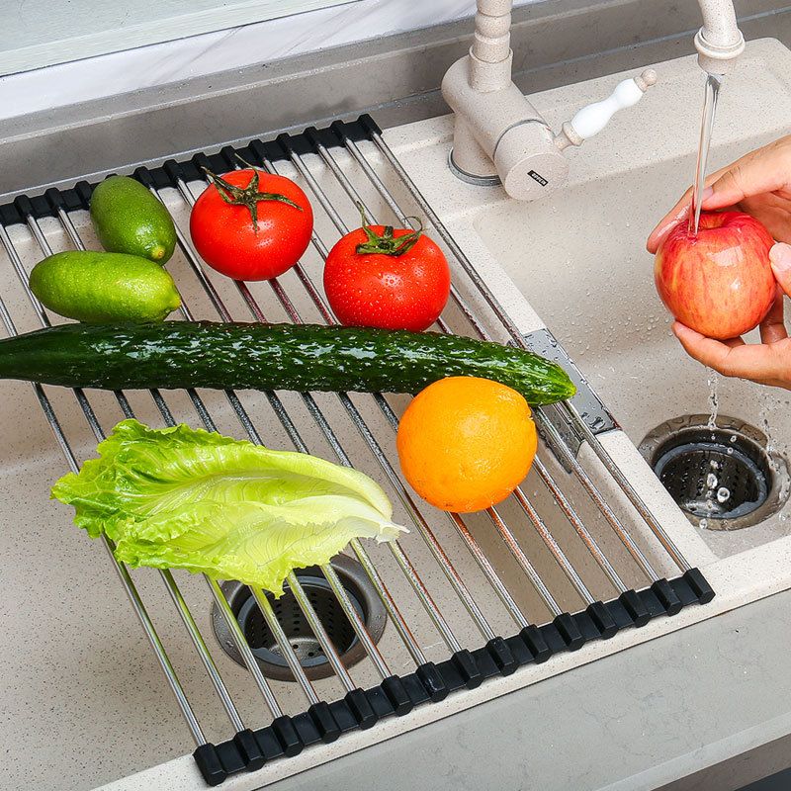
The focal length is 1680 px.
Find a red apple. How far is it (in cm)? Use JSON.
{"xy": [717, 274], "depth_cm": 101.7}
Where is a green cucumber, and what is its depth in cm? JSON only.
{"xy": [105, 286], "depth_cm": 102.7}
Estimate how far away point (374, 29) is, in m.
1.26
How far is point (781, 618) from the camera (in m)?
0.94
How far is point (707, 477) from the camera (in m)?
1.25
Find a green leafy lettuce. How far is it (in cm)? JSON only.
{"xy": [221, 503], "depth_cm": 94.7}
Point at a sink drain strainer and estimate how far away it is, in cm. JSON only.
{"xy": [301, 624], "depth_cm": 111.9}
